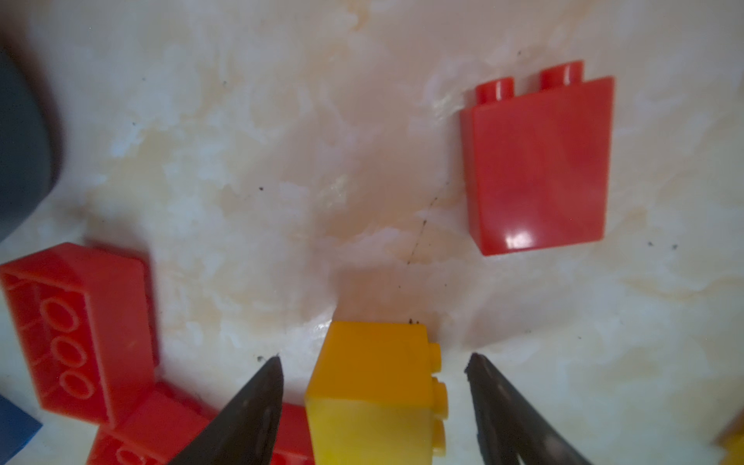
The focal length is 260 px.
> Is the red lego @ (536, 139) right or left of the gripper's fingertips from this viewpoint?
right
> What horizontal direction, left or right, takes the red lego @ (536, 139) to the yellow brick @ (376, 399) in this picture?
left
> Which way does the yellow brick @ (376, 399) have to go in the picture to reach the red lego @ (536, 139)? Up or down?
up
